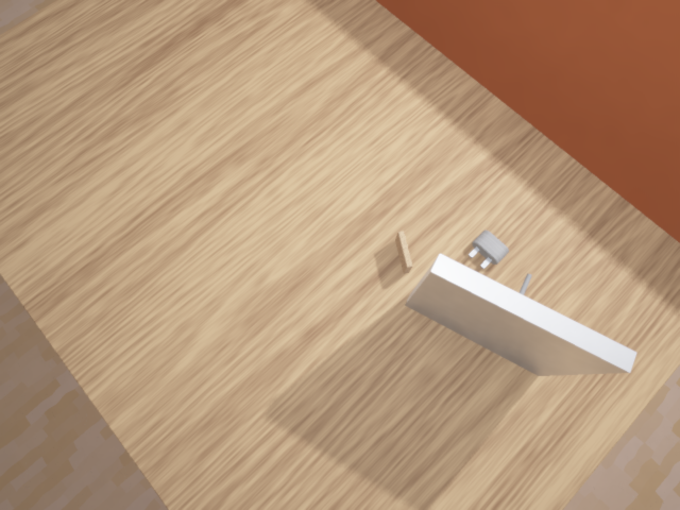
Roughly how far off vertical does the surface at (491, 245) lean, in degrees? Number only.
89
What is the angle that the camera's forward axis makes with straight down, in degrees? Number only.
17
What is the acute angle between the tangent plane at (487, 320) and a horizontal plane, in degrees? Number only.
90
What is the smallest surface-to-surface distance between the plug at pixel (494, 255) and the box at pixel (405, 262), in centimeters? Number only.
8.7
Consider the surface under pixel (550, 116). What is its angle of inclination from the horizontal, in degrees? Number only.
90
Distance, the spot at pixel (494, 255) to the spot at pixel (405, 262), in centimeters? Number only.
12.8
